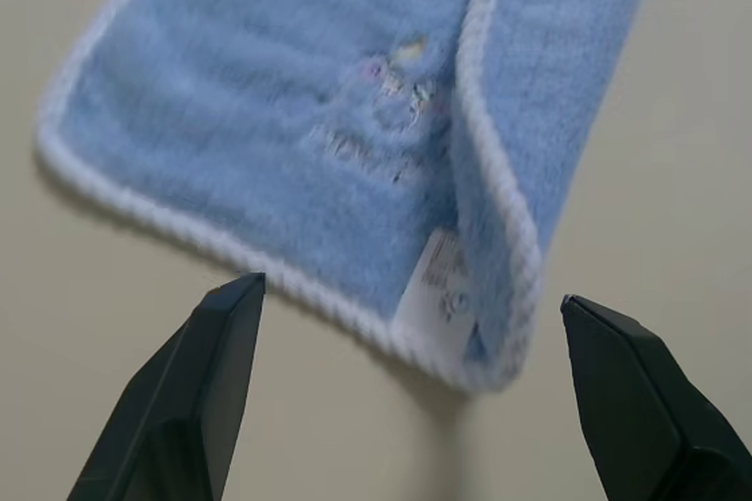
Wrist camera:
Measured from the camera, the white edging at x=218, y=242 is 16.9cm away.
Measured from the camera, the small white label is 16.1cm away.
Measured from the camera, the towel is 17.8cm away.
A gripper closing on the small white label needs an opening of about 2.0cm.
